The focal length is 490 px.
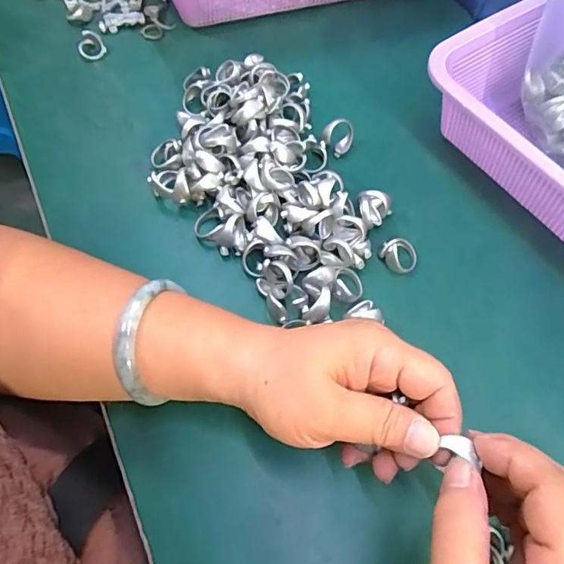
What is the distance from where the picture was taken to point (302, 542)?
10.65 inches

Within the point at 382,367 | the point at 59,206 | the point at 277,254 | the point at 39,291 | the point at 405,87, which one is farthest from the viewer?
the point at 405,87

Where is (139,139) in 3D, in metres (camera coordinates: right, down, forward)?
(-0.113, -0.115, 0.394)

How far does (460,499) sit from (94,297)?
20.2cm

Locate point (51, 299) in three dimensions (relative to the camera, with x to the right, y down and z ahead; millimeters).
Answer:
(-119, 9, 265)

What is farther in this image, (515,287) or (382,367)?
(515,287)

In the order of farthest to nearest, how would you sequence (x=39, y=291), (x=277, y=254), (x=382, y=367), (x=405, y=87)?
1. (x=405, y=87)
2. (x=277, y=254)
3. (x=39, y=291)
4. (x=382, y=367)

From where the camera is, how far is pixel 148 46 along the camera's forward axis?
0.448 metres

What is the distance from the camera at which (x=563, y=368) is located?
31.5 cm

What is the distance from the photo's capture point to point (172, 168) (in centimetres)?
37.0

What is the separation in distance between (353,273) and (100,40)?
313 mm

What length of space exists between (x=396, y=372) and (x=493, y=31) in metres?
0.301

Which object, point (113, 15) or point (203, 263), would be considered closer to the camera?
point (203, 263)

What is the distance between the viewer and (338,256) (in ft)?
1.144

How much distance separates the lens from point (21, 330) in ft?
0.866

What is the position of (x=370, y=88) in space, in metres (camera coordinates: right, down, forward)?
(0.084, -0.181, 0.438)

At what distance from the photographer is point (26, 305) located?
263mm

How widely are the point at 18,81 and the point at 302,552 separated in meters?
0.421

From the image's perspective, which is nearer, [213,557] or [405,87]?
[213,557]

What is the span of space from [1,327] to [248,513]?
0.538 feet

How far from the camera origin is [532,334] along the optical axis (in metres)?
0.327

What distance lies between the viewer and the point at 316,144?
14.98 inches

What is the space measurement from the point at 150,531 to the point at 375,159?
30.5cm
